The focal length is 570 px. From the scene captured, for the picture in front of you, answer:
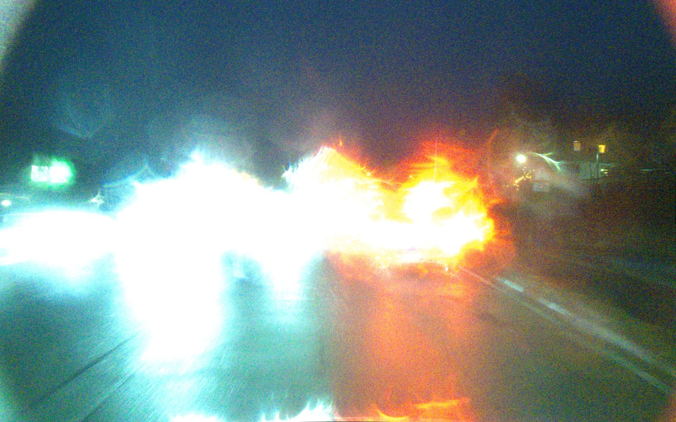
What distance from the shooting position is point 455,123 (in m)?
31.5

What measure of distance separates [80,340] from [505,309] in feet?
20.0

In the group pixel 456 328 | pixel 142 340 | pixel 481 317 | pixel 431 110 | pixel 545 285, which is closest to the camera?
pixel 142 340

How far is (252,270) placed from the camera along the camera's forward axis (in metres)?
14.0

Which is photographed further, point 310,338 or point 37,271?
point 37,271

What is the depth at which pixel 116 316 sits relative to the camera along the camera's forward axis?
314 inches

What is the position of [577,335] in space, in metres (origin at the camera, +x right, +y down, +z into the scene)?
(2.99, 1.56, 7.27)

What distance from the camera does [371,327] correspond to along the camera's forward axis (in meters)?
7.42

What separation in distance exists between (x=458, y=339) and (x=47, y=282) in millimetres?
8377

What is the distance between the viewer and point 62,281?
36.8 ft

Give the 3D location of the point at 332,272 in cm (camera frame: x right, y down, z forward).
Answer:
(-26, 151, 1385)

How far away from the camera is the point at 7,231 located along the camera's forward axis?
15.0m

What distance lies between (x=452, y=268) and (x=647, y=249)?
1895 centimetres

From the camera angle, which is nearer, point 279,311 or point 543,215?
point 279,311

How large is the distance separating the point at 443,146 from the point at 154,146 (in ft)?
75.7

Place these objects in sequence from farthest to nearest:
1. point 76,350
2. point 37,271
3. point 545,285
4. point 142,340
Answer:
point 37,271 > point 545,285 > point 142,340 > point 76,350

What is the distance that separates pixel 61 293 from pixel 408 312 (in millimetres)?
6119

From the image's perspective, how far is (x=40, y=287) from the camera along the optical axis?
34.7 feet

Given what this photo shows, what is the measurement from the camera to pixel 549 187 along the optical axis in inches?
814

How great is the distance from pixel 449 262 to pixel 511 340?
5835mm

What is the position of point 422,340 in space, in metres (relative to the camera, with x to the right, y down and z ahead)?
(0.96, 1.55, 6.94)

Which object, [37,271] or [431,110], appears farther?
[431,110]

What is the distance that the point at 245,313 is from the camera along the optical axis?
27.4 ft
